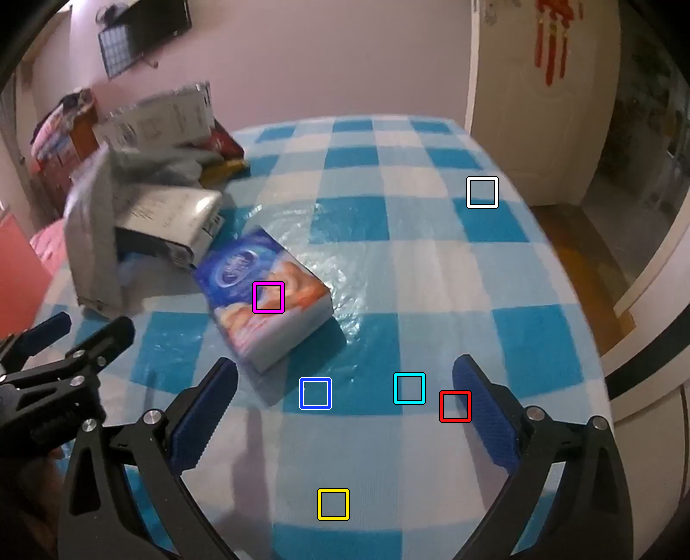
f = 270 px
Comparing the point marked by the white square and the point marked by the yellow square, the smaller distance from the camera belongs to the point marked by the yellow square.
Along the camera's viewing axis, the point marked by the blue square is 0.12 metres out.
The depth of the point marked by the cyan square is 0.12 metres.
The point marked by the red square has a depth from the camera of 0.11 metres.
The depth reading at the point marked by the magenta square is 0.12 metres.
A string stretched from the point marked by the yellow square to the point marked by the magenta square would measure 0.10 metres.
